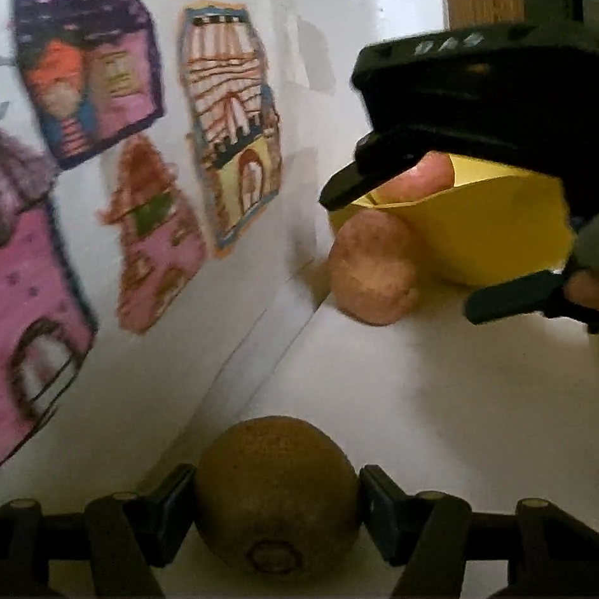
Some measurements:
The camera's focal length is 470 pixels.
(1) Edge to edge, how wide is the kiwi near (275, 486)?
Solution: Just about 5cm.
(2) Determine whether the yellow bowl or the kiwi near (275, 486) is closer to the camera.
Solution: The kiwi, by the look of it.
